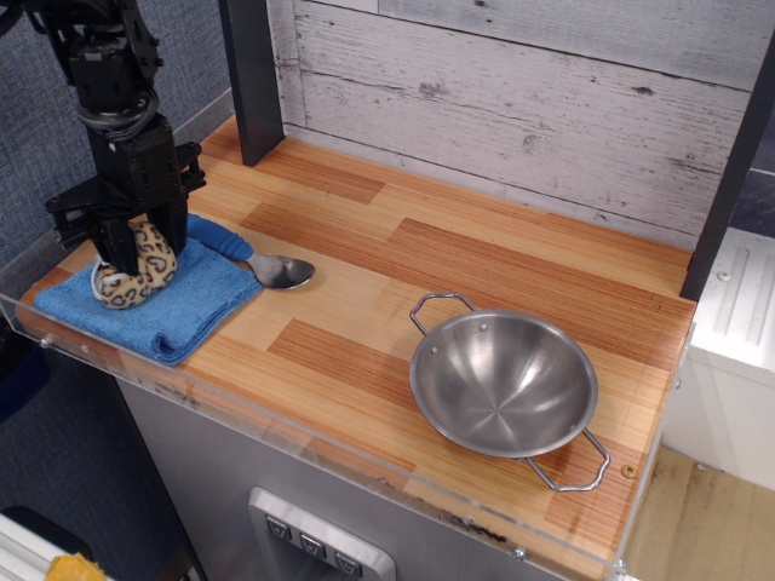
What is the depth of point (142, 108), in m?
0.41
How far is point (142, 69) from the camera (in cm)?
39.7
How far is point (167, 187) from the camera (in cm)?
42.8
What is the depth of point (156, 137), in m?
0.41
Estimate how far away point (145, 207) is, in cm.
42.3
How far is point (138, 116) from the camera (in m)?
0.41
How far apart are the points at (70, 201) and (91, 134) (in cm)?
4.0
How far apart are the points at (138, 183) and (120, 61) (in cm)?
6.5
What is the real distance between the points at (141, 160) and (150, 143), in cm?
1.1
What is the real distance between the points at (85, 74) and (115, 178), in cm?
6.1
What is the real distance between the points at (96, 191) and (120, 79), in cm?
7.2
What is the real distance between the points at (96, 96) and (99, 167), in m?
0.05
